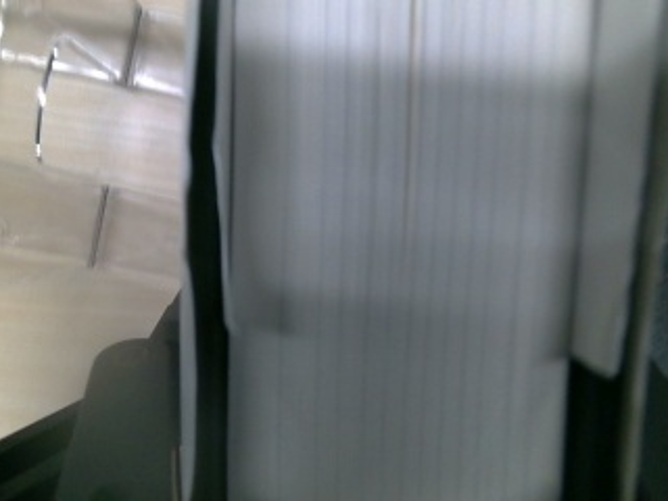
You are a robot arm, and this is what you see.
Input: Give me the depth of the rack seen at (36, 157).
Output: I'd say 235 mm.
Input: How far does the camera sit from the surface at (322, 303)?
Output: Roughly 61 mm.
Input: At what distance from the camera does the surface at (26, 270) appear?
Output: I'd say 241 mm.
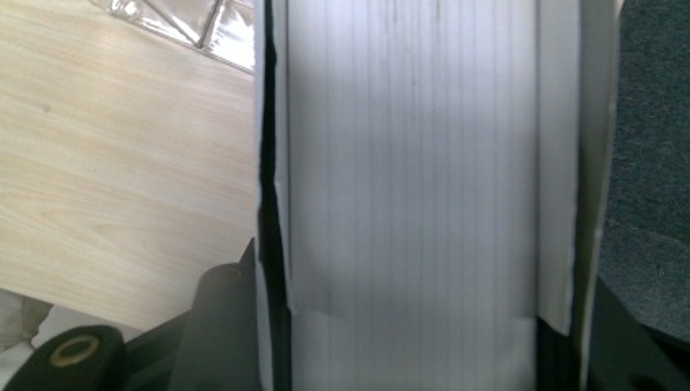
Input: Give me the depth of the surface at (412, 188).
Output: I'd say 63 mm.
Input: How far does the camera sit from the organizer seen at (186, 25)?
Output: Roughly 264 mm.
Input: At what distance from the camera does the surface at (205, 155) appear?
Output: I'd say 275 mm.
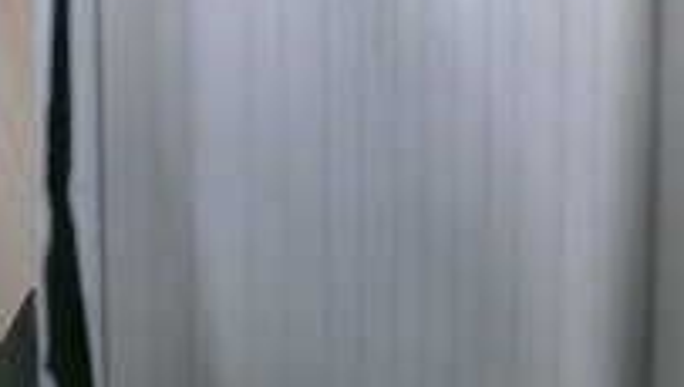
Input: Give me the depth of the white page block seen at (385, 136).
Output: I'd say 62 mm.
Input: How far does the camera sit from the surface at (473, 18)?
Output: Roughly 62 mm.
Input: At what distance from the camera does the surface at (247, 230) appear?
Output: I'd say 61 mm.
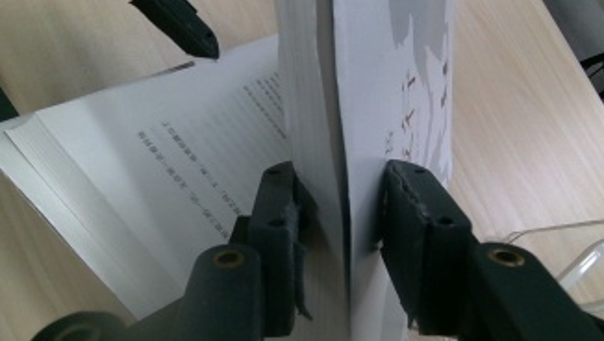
Input: Give me the depth of the surface at (110, 17).
Output: I'd say 253 mm.
Input: How far does the camera sit from the surface at (436, 182)?
Output: Roughly 90 mm.
Input: At what distance from the camera does the open page seen at (195, 162) appear?
Output: I'd say 168 mm.
